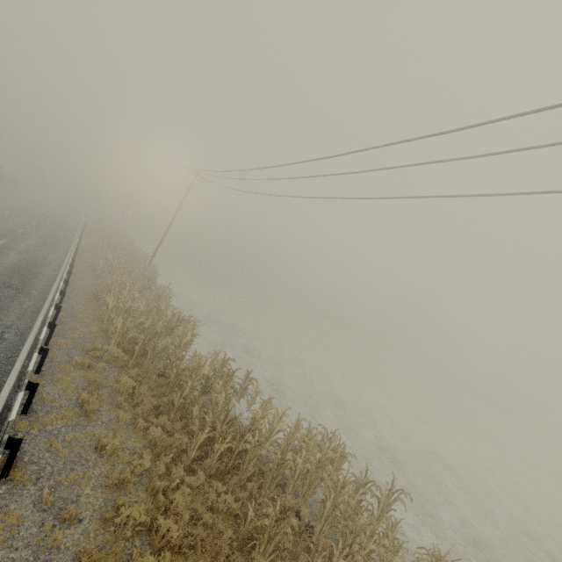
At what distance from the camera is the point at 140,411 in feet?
29.7

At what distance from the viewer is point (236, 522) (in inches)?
296

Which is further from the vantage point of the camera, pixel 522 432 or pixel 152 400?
pixel 522 432

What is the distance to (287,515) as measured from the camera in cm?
641

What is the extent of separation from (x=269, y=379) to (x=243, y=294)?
114 feet

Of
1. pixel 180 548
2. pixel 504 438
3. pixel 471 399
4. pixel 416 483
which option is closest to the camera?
pixel 180 548

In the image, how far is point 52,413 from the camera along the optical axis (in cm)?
801

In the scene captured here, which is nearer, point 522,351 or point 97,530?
point 97,530

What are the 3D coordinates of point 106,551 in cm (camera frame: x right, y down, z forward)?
(-339, 525, 546)

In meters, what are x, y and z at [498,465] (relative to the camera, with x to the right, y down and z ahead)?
(17.15, 14.58, 22.17)

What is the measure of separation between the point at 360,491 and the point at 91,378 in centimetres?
956

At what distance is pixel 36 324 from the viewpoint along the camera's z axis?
11.6 meters

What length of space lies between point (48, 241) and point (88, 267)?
206 inches

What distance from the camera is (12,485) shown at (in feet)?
19.3

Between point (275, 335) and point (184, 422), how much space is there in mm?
21084

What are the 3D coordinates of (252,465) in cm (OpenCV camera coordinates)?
(-88, 573, 871)

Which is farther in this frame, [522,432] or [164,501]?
[522,432]

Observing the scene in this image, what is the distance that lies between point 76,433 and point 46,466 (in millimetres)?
1216

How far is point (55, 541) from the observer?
527cm

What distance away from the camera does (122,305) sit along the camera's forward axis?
14.6m

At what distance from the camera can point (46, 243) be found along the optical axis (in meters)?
23.4

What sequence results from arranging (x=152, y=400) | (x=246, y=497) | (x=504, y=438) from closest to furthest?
(x=246, y=497)
(x=152, y=400)
(x=504, y=438)
